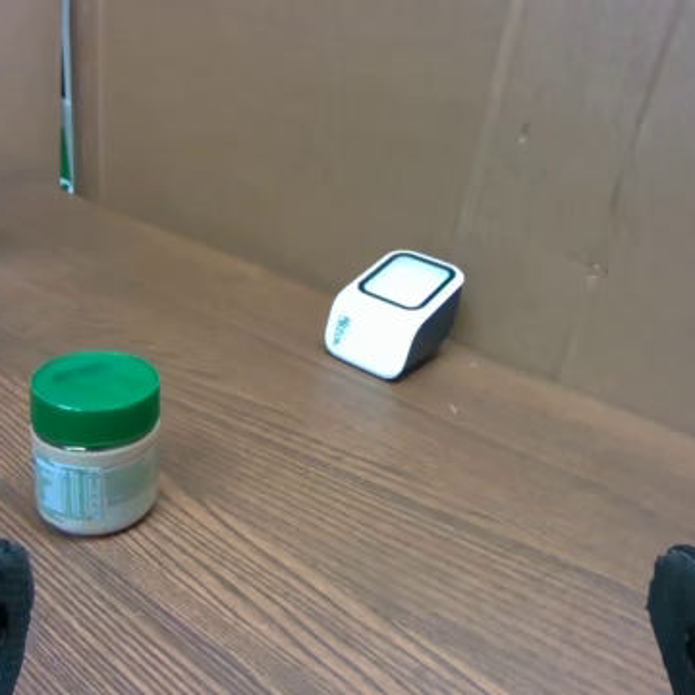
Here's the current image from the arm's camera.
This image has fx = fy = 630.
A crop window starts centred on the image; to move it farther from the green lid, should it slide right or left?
Right
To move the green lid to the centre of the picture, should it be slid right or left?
Right
